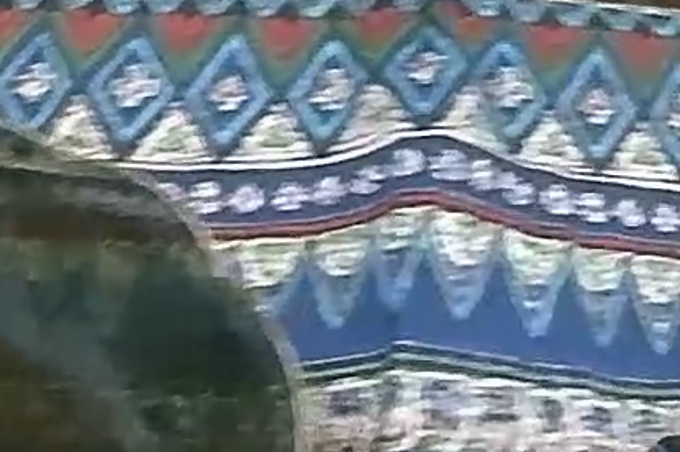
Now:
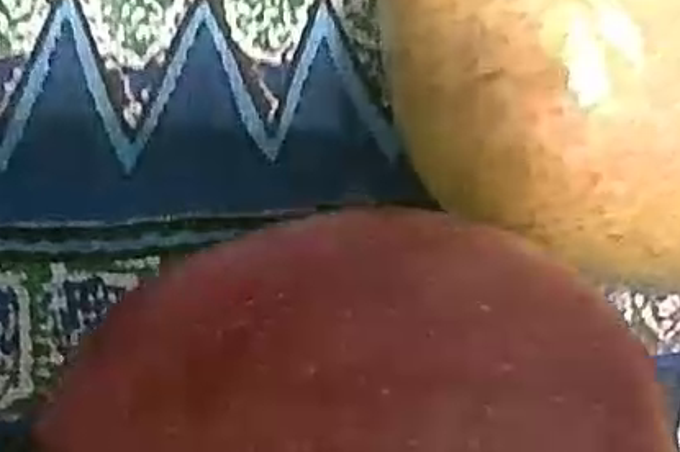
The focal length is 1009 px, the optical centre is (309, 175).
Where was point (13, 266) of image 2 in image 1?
[614, 398]
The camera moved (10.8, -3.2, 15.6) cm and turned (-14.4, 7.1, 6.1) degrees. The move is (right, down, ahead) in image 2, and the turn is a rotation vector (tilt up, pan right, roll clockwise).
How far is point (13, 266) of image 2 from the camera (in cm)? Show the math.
In image 1: (614, 398)
Lens distortion: too large to triangulate
Depth by eye ≈ 15.9 cm
